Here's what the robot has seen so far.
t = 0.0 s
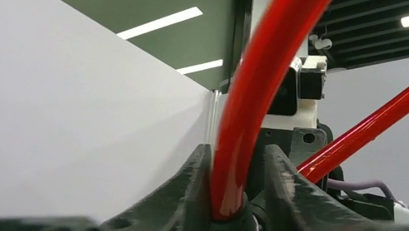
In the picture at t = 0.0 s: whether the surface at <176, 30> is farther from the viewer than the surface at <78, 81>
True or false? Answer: True
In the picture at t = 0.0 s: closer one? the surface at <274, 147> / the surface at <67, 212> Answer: The surface at <274, 147>
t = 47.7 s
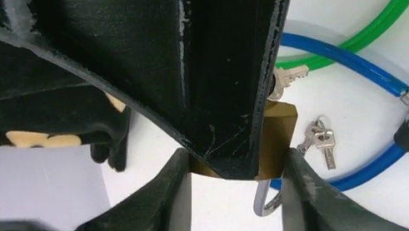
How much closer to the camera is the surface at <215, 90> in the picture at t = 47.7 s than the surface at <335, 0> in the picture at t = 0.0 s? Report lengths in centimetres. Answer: 230.8 centimeters
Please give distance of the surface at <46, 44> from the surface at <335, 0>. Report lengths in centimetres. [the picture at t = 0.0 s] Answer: 211.5 centimeters
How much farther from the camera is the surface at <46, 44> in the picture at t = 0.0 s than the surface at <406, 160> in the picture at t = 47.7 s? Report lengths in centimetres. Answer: 57.0 centimeters
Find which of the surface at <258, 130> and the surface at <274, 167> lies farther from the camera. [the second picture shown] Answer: The surface at <274, 167>
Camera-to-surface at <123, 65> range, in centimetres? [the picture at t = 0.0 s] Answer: 101.1 centimeters
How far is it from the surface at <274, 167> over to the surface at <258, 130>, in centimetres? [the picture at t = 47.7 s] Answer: 2.7 centimeters
